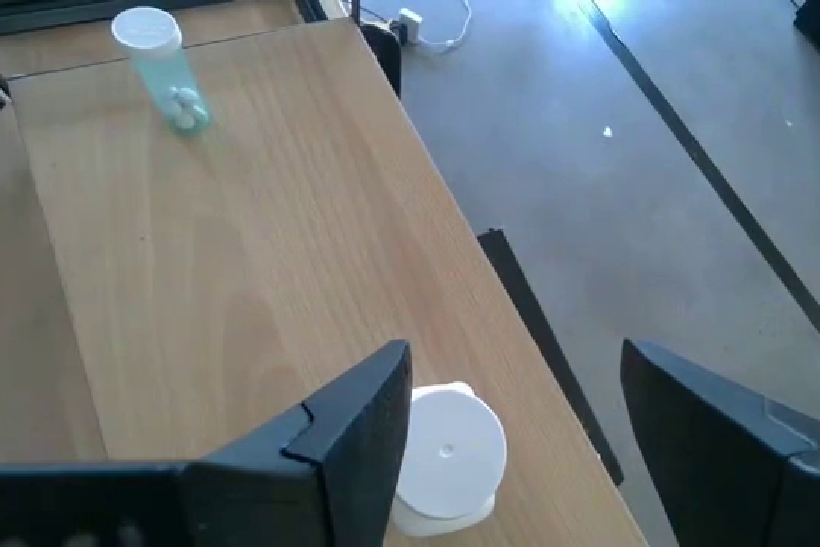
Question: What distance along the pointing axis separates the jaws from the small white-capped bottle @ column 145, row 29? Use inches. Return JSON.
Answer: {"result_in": 5.8}

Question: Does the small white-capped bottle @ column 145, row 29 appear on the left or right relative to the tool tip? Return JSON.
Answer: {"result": "left"}

